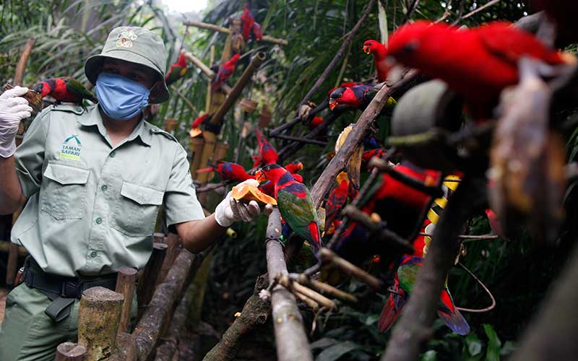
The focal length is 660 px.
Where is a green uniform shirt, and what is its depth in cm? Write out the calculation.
Position in the image: (97, 191)
Endpoints: (24, 196), (192, 184)
Size in the image = sqrt((192 - 24)**2 + (196 - 184)**2) = 168 px
Real size ~ 56.4 cm
Distance = focal length * real size / size in the image = 660 * 56.4 / 168 = 221.6 cm
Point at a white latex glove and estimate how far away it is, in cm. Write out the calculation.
Position in the image: (238, 209)
Endpoints: (214, 216), (270, 204)
Size in the image = sqrt((270 - 214)**2 + (216 - 204)**2) = 57 px
Real size ~ 17.5 cm
Distance = focal length * real size / size in the image = 660 * 17.5 / 57 = 202.6 cm
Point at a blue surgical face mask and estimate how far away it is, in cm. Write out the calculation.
Position in the image: (121, 96)
Endpoints: (96, 84), (144, 107)
Size in the image = sqrt((144 - 96)**2 + (107 - 84)**2) = 53 px
Real size ~ 18.0 cm
Distance = focal length * real size / size in the image = 660 * 18.0 / 53 = 224.2 cm
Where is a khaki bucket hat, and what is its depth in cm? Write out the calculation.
Position in the image: (133, 53)
Endpoints: (88, 58), (166, 58)
Size in the image = 166 - 88 = 78 px
Real size ~ 27.0 cm
Distance = focal length * real size / size in the image = 660 * 27.0 / 78 = 228.5 cm
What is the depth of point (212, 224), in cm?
216.4
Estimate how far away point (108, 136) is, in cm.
228.7
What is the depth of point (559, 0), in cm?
119.4
